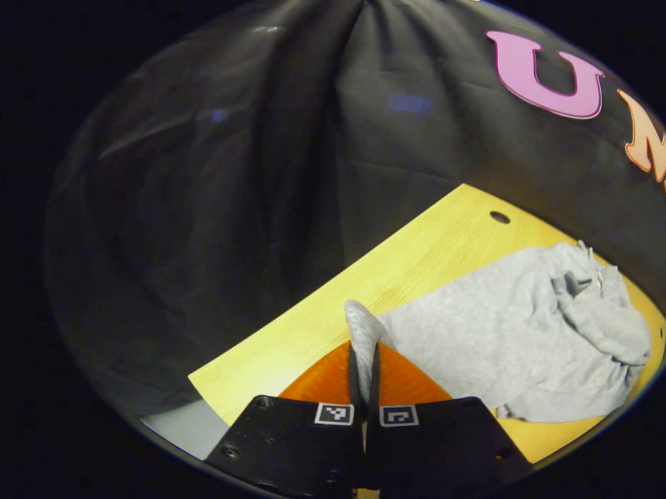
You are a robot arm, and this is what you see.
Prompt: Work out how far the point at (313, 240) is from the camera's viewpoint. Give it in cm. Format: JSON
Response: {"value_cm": 75.2}

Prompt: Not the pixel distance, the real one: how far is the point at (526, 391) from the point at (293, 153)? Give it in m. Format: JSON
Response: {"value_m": 0.650}

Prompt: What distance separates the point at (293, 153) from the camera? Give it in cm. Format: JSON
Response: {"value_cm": 49.3}

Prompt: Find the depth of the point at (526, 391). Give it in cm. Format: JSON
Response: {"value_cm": 11.2}

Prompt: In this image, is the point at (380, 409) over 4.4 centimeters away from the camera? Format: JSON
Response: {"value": true}

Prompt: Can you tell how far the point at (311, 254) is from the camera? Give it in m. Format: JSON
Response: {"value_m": 0.752}

